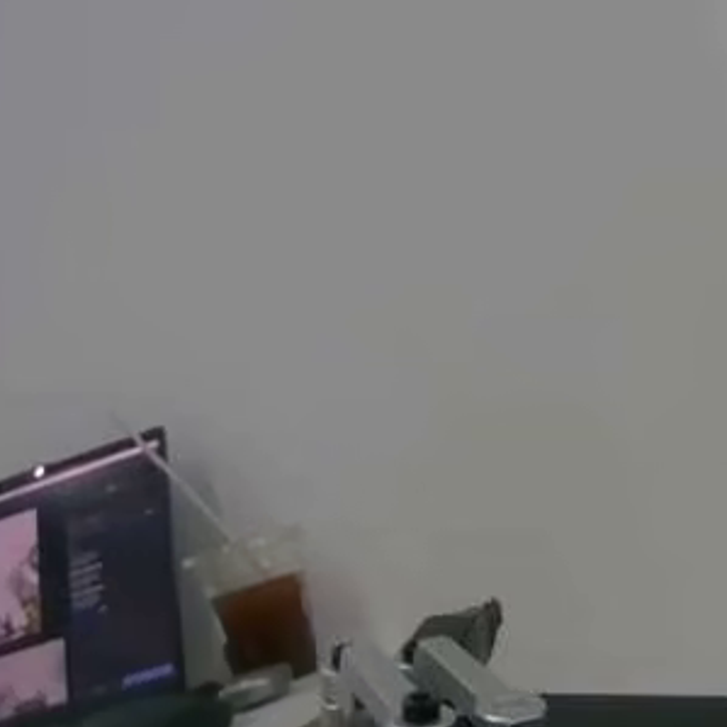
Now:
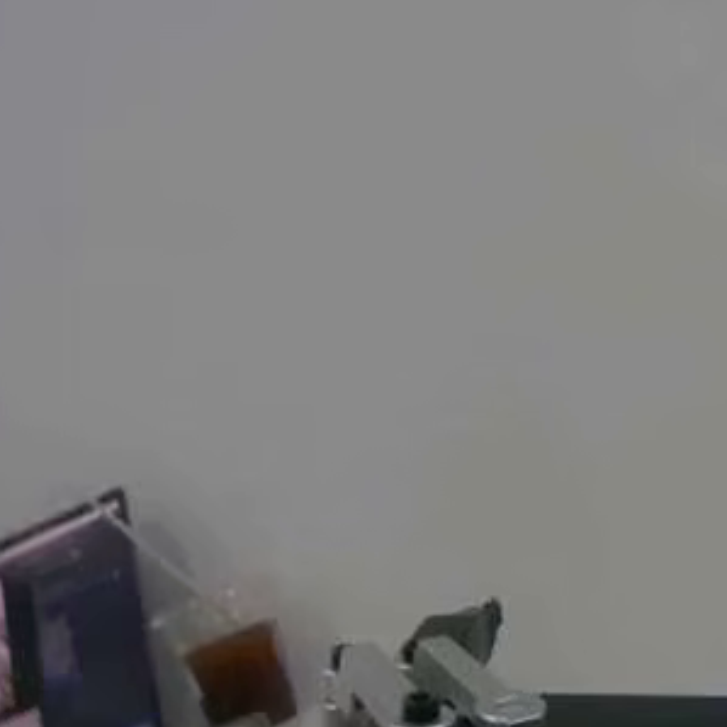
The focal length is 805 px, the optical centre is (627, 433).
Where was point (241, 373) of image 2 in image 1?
[291, 321]
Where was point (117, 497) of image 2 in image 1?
[158, 436]
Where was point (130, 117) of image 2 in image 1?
[201, 54]
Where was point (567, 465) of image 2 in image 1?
[614, 444]
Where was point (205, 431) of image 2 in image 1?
[249, 377]
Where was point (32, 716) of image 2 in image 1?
[57, 644]
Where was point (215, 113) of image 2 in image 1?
[287, 55]
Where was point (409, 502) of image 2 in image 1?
[449, 467]
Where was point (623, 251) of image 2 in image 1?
[692, 231]
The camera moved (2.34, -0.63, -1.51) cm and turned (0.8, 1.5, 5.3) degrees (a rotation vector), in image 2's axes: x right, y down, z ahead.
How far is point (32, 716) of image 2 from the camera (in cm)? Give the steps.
Match in image 1: (57, 644)
Lens distortion: too large to triangulate
Depth by eye ≈ 75.3 cm
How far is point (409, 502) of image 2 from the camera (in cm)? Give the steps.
Match in image 1: (449, 467)
Lens distortion: small
Without the rotation = (449, 467) rotated by (-0.8, -1.5, -5.3) degrees = (431, 496)
Parallax in x = 431 - 409 = 22 px
Pixels from centre = 431 - 627 = -196 px
Depth = (focal length * move right - pixels from centre * move ahead) / parallax = (805 * 2.34 - (-196) * (-1.51)) / 22 = (1883.7 - 295.96) / 22 = 1587.74 / 22 = 72.2 cm
